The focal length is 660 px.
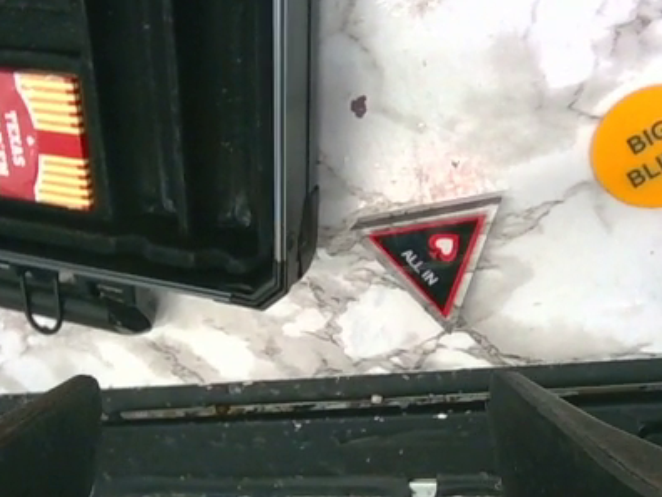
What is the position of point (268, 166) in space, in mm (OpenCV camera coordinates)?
(-26, -34, 276)

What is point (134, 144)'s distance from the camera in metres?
0.328

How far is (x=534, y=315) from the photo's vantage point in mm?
312

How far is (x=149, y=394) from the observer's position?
417 mm

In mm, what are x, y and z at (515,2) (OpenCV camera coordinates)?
(72, -96, 266)

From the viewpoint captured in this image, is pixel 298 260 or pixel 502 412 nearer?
pixel 502 412

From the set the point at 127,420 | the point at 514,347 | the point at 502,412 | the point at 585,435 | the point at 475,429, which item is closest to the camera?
the point at 585,435

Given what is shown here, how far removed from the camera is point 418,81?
288 mm

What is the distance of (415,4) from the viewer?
0.277m

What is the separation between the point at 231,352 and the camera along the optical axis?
378 millimetres

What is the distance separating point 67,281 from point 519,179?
253 millimetres

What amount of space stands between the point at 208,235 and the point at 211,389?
0.399ft

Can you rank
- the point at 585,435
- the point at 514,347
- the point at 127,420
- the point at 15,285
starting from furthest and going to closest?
the point at 127,420 → the point at 15,285 → the point at 514,347 → the point at 585,435

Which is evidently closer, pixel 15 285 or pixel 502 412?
pixel 502 412

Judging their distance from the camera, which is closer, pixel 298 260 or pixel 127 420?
pixel 298 260

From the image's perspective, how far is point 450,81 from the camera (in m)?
0.284

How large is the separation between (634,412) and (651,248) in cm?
8.7

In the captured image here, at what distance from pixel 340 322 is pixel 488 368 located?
0.081 meters

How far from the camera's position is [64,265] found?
0.323 meters

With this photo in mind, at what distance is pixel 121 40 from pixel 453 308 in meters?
0.200

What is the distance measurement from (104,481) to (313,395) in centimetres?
19.7

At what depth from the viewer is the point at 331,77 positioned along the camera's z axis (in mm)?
300

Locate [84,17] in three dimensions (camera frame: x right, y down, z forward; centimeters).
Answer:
(-11.0, -10.2, 29.8)
